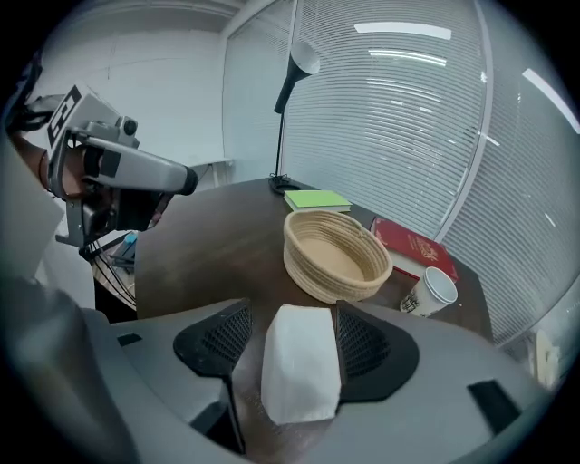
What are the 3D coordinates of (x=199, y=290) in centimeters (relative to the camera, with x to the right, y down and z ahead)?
(-15.9, 10.1, 20.3)

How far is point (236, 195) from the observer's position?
21.86 inches

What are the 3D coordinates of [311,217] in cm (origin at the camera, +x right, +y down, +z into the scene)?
(4.5, -3.3, 30.1)

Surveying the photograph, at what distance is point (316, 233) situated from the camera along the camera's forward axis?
0.325 m

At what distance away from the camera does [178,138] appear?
1.075m

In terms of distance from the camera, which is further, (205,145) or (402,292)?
(205,145)

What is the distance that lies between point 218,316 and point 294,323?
73mm

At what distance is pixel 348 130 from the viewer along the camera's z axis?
1.867 ft

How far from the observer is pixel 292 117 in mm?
740

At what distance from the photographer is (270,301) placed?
0.684 ft

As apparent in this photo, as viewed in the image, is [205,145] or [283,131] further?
[205,145]

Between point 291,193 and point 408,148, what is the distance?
553mm

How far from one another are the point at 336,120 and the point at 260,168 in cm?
76.9

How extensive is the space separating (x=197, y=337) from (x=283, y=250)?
26.9 centimetres

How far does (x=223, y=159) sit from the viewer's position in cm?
141.4

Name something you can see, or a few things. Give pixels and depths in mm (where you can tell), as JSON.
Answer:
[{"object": "empty round woven holder", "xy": [337, 256], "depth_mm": 295}, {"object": "white tissue pack", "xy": [301, 376]}, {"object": "counter", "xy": [218, 238], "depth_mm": 319}]

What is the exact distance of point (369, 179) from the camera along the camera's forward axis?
1.990 ft

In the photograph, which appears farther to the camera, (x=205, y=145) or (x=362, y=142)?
(x=205, y=145)
